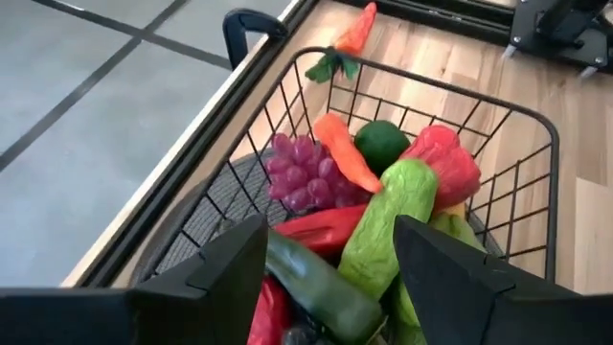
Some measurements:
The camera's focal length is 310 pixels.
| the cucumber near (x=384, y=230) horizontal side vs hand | right |
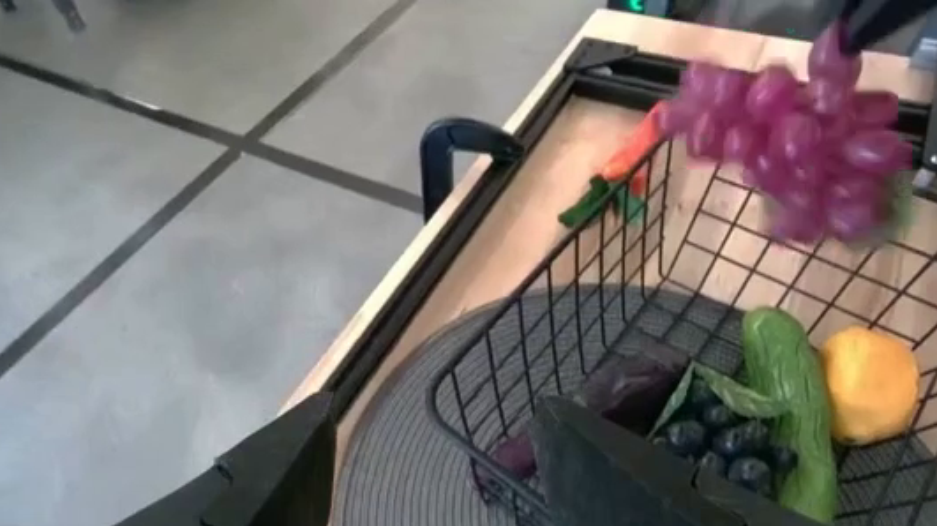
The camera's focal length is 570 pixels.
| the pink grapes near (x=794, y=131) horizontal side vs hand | right |
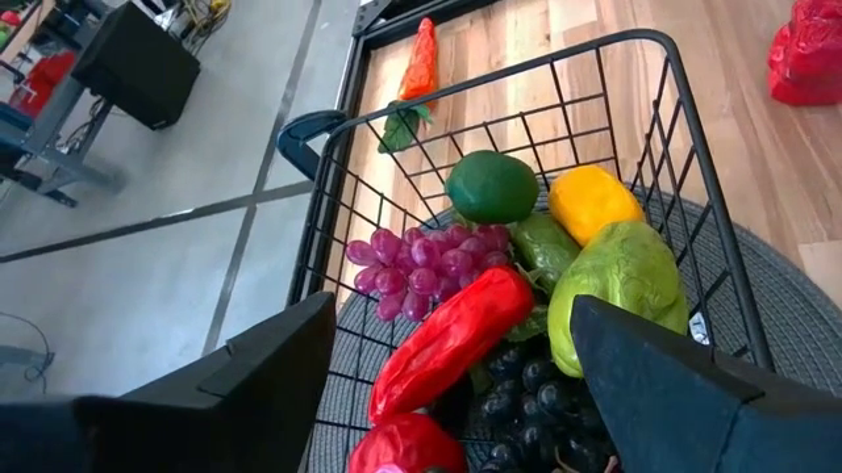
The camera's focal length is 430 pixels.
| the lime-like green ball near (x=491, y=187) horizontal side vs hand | right |
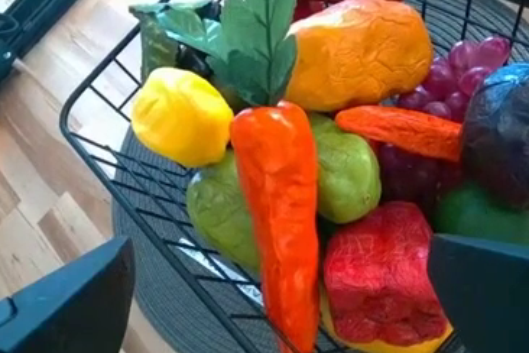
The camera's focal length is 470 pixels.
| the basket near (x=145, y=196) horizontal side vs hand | left |
